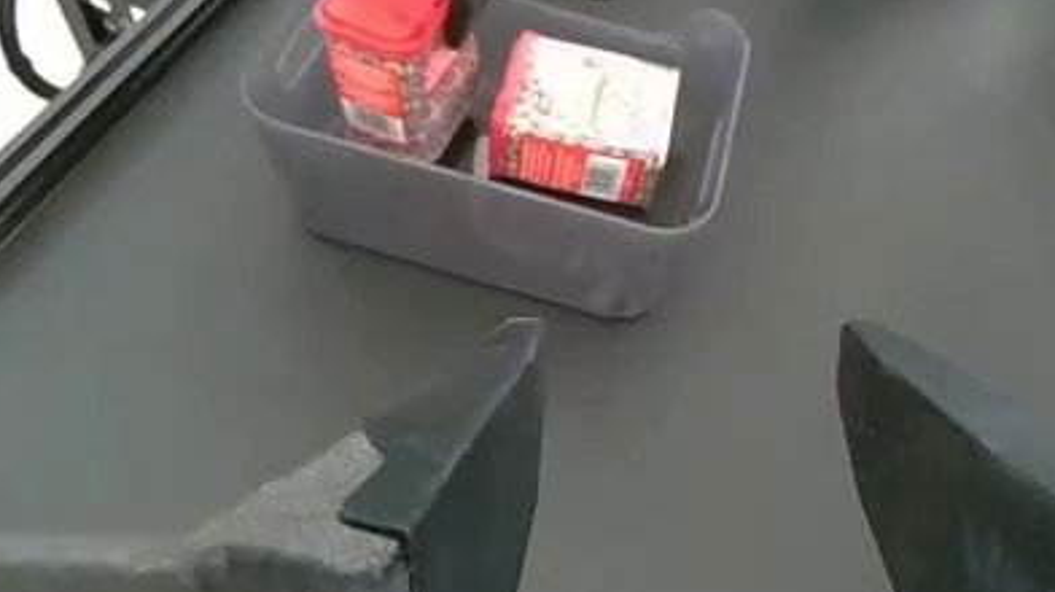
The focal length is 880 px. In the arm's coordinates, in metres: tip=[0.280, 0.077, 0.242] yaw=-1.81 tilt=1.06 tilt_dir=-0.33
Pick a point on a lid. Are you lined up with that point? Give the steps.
Lid: pixel (383, 1)
Going straight down, the gripper lands: below the picture
Gap right in the picture ≈ -0.085 m
Gap up in the picture ≈ 0.243 m
Picture right, in the arm's axes = (cos(yaw), sin(yaw)) = (cos(-1.81), sin(-1.81)) = (-0.237, -0.972)
Picture up, in the arm's axes = (-sin(yaw), cos(yaw)) = (0.972, -0.237)
Move = gap right × picture right + gap up × picture up = -0.085 × (-0.237, -0.972) + 0.243 × (0.972, -0.237) = (0.256, 0.025) m
Goal = tip + move = (0.280, 0.077) + (0.256, 0.025) = (0.536, 0.102) m
Length of the move = √(0.256² + 0.025²) = 0.257 m
Lined up (within 0.02 m)? 0.257 ≥ 0.02, so no
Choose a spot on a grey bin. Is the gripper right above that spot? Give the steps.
Grey bin: pixel (510, 238)
Going straight down, the gripper lands: below the picture
Gap right in the picture ≈ -0.023 m
Gap up in the picture ≈ 0.176 m
Picture right, in the arm's axes = (cos(yaw), sin(yaw)) = (cos(-1.81), sin(-1.81)) = (-0.237, -0.972)
Picture up, in the arm's axes = (-sin(yaw), cos(yaw)) = (0.972, -0.237)
Move = gap right × picture right + gap up × picture up = -0.023 × (-0.237, -0.972) + 0.176 × (0.972, -0.237) = (0.177, -0.019) m
Goal = tip + move = (0.280, 0.077) + (0.177, -0.019) = (0.457, 0.058) m
Length of the move = √(0.177² + (-0.019)²) = 0.178 m
Lined up (within 0.02 m)? 0.178 ≥ 0.02, so no
